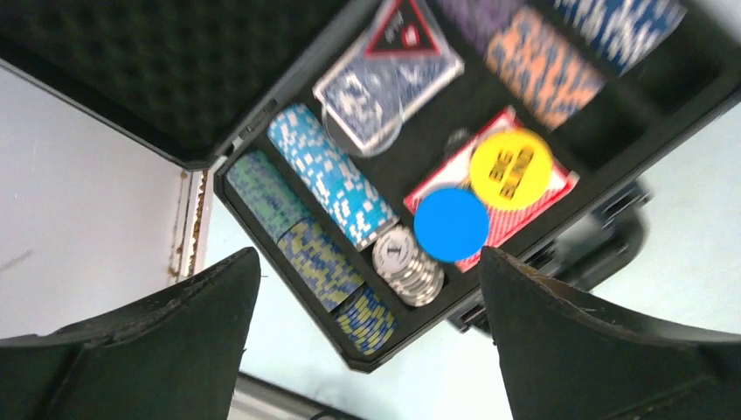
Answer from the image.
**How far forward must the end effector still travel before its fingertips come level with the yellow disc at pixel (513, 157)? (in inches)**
Approx. 3.7 inches.

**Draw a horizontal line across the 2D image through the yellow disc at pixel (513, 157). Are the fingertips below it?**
Yes.

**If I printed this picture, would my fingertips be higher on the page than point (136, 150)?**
No.

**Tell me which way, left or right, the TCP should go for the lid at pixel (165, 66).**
That's left.

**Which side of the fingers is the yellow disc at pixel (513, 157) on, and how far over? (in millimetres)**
Close to 91 millimetres to the right.

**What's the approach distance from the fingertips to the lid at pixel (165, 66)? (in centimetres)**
Approx. 17.8 centimetres.

